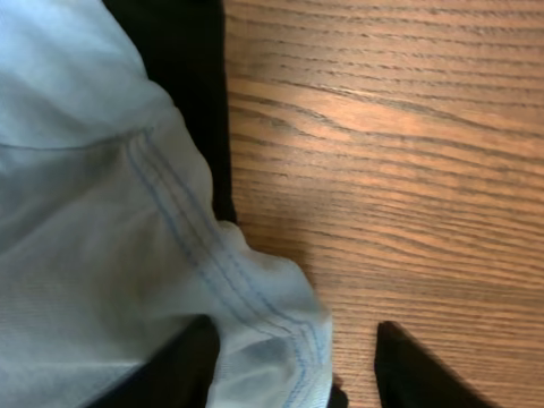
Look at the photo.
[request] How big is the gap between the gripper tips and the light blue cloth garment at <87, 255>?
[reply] I estimate 3.3 in.
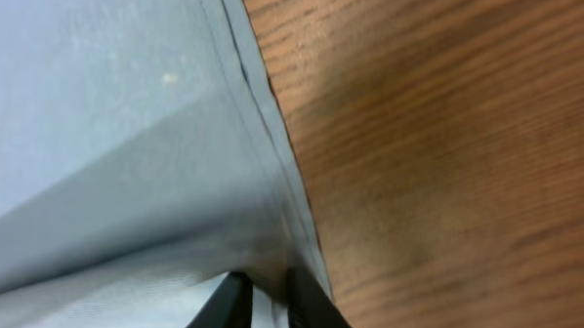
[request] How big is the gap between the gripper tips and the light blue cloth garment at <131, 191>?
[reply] I estimate 4.4 in.
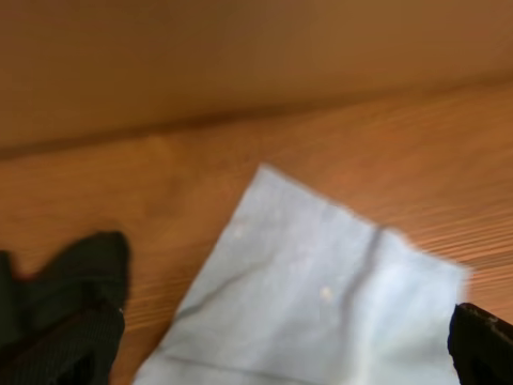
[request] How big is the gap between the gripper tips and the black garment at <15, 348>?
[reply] I estimate 2.3 in.
